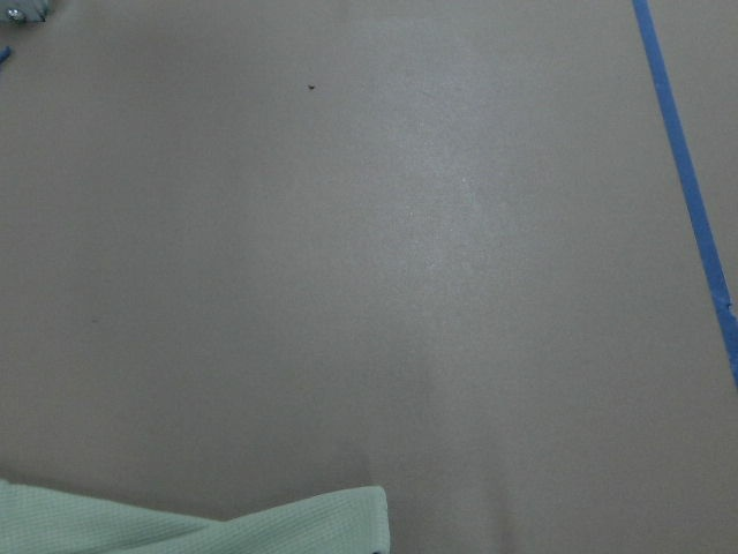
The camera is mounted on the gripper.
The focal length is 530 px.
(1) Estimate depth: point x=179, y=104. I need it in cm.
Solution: 31.0 centimetres
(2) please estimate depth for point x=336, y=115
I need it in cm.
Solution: 31.3 centimetres
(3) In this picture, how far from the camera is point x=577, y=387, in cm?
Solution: 26.6 centimetres
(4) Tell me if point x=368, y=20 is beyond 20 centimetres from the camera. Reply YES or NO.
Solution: YES
